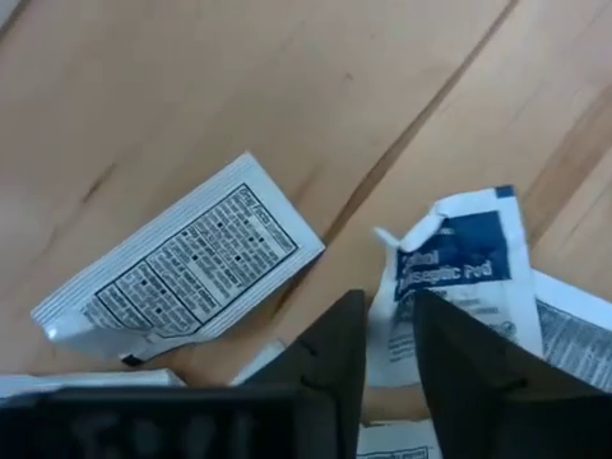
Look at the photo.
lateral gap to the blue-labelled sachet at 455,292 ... right 1.7 centimetres
